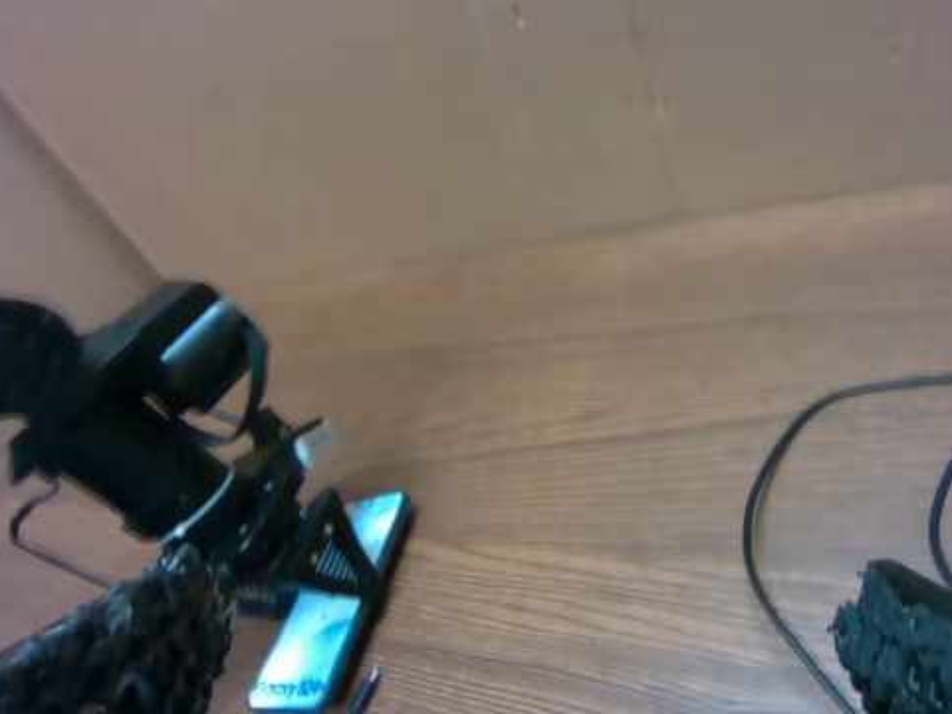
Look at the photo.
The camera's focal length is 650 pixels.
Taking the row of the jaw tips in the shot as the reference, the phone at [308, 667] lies below it.
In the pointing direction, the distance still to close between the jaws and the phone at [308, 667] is 8.3 in.
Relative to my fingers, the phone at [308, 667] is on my left.
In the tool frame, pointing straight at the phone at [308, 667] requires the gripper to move down.
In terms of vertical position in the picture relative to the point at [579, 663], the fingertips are further up.
